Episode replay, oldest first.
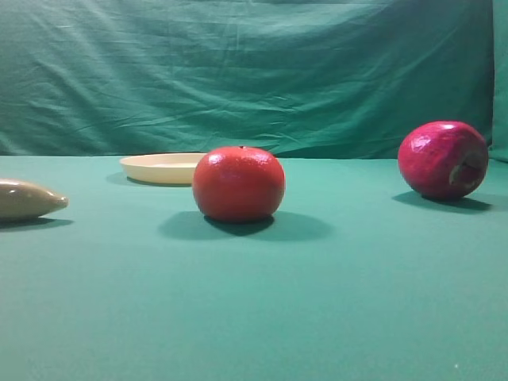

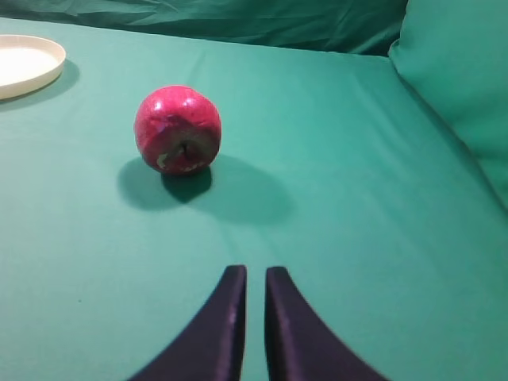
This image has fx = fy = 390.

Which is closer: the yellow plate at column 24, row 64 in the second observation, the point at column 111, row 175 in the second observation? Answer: the point at column 111, row 175 in the second observation
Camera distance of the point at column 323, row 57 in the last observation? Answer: around 0.639 m
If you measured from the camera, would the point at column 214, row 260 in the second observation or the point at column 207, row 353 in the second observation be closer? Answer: the point at column 207, row 353 in the second observation
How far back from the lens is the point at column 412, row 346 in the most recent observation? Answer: around 0.251 m
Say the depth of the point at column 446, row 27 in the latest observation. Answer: around 0.468 m
